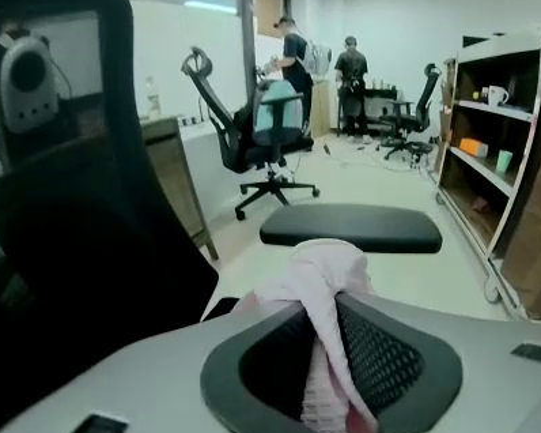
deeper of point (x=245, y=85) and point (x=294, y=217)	point (x=245, y=85)
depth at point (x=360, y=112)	2.58 m
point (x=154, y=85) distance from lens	0.78 m
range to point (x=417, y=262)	0.90 m
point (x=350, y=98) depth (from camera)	2.48 m
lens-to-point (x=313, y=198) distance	1.60 m
